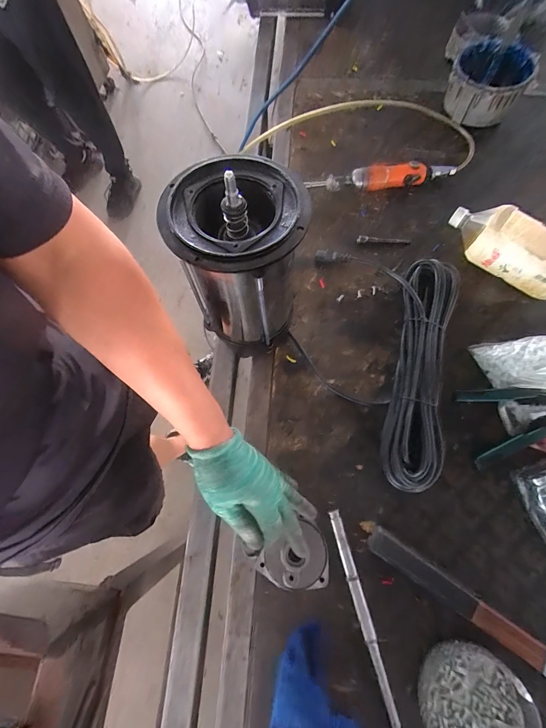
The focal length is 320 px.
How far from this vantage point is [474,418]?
49.1cm

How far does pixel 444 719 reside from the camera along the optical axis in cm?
38.9

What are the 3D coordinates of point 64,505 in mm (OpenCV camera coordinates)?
(-258, 174, 403)

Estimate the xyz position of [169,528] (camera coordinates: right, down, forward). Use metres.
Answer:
(-0.385, 0.609, 1.205)

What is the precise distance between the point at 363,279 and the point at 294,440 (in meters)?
0.310

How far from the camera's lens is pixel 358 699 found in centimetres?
40.2

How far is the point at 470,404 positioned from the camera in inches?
19.27

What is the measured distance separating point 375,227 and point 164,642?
146.2 centimetres

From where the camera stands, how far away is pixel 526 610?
16.22 inches

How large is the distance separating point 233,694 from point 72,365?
0.446 metres

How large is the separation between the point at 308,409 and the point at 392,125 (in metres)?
0.633

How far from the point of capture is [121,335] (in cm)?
31.0

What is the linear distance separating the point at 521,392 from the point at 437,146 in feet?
1.751

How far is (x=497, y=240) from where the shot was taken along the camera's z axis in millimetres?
503

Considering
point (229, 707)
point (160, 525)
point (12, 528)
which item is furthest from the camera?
point (160, 525)

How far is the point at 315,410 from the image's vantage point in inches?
19.75

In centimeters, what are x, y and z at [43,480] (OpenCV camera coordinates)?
(-24.4, 12.3, 34.5)

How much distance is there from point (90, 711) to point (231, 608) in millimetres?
383

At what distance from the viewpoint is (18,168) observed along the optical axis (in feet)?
0.720

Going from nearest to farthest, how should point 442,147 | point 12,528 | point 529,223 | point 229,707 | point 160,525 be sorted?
point 12,528 < point 229,707 < point 529,223 < point 442,147 < point 160,525

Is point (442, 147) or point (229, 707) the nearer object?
point (229, 707)

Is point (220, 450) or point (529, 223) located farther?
point (529, 223)

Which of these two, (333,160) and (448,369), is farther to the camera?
(333,160)
